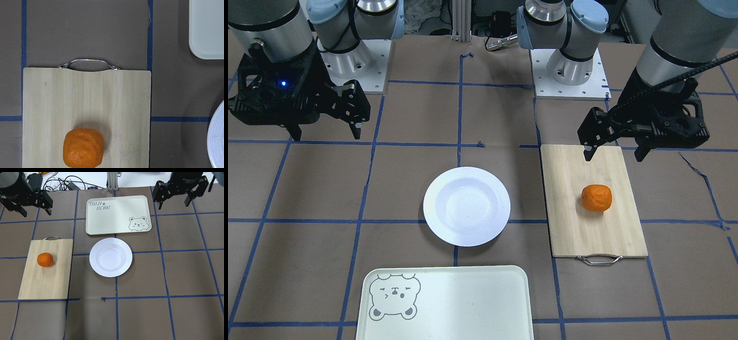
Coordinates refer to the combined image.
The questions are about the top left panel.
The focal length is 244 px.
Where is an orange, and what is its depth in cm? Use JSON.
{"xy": [84, 148], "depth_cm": 40.1}
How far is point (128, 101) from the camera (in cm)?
46.8
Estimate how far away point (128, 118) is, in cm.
46.9
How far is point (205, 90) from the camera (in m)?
0.478
